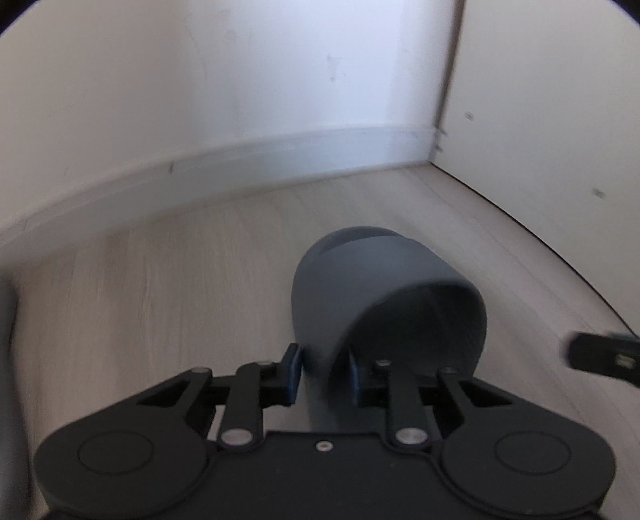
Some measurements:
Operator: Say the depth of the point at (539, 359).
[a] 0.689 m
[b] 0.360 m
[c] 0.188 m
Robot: [c] 0.188 m
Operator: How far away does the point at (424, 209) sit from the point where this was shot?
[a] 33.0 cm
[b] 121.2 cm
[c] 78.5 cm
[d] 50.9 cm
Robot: [a] 33.0 cm
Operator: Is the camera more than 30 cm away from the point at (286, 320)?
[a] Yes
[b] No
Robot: [b] No
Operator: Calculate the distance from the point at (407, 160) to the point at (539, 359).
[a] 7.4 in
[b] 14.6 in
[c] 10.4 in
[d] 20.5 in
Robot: [b] 14.6 in
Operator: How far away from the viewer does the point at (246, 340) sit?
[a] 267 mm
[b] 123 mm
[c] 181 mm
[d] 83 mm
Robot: [c] 181 mm
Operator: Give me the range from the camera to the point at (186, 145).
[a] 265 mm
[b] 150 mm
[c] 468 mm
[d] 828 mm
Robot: [a] 265 mm
